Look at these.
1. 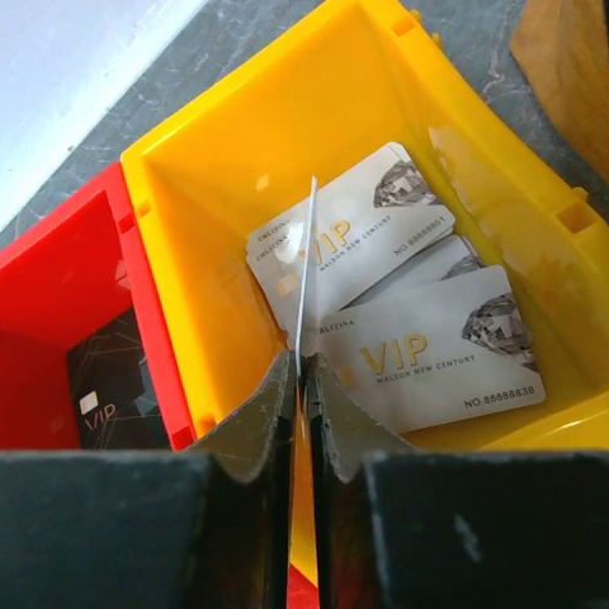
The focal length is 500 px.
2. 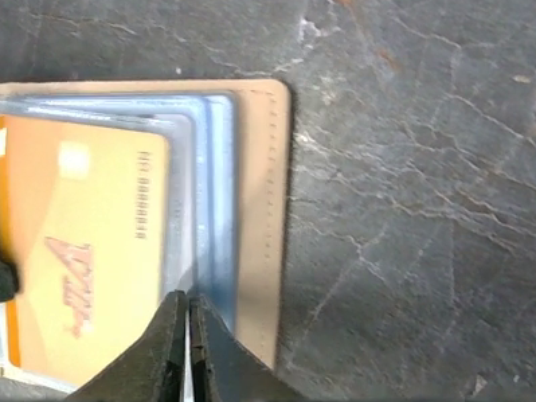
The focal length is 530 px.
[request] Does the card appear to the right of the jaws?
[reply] No.
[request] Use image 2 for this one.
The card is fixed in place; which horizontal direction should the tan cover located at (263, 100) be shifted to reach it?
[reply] Left.
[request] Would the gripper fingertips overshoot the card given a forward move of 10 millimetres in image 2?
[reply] No.
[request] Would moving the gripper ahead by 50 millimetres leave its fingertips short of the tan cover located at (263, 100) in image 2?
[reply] No.
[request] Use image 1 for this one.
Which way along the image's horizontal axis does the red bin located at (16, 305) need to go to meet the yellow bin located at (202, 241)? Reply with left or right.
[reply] Right.
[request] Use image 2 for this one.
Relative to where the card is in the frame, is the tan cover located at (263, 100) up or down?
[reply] Up.
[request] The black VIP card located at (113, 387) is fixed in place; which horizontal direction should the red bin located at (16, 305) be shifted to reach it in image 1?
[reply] Right.
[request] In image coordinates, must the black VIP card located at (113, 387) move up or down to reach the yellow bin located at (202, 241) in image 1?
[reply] Up.
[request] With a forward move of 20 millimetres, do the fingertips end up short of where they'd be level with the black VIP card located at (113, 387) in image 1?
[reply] Yes.
